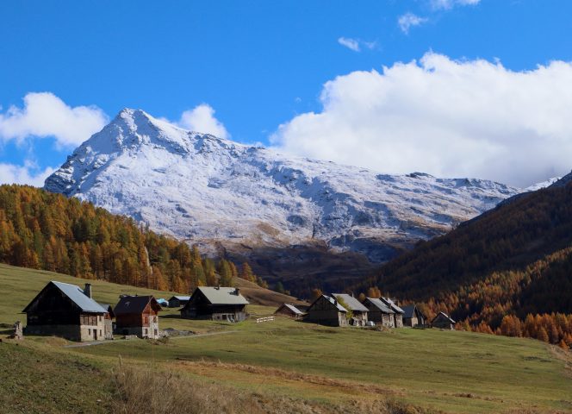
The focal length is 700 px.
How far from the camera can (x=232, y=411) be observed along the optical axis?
44.8 metres

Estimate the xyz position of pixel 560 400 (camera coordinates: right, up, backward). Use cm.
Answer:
(2671, -1883, -6781)

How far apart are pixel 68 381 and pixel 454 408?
98.4 feet

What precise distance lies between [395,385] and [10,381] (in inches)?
1530

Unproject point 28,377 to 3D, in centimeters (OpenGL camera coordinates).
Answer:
(-1563, -1034, -4234)

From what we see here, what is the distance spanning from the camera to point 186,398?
43.7m

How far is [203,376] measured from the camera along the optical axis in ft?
184

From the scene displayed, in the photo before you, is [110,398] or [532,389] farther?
[532,389]

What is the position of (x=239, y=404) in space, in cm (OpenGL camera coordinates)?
(-310, -1324, -4684)

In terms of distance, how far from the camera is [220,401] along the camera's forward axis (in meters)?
45.4

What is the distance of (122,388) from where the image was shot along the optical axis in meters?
43.8

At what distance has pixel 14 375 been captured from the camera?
4188cm

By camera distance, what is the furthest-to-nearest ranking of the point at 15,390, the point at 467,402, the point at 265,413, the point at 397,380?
the point at 397,380, the point at 467,402, the point at 265,413, the point at 15,390

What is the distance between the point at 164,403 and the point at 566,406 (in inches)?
1578

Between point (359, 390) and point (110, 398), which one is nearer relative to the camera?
point (110, 398)

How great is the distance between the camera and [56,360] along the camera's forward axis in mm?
48500

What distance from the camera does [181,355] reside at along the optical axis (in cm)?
7506

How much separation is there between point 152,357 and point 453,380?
108ft

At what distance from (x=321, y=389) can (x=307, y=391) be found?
2.61m

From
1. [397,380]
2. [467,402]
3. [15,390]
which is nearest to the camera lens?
[15,390]

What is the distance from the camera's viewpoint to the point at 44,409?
125 ft

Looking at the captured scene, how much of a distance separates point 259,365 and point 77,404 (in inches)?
1383
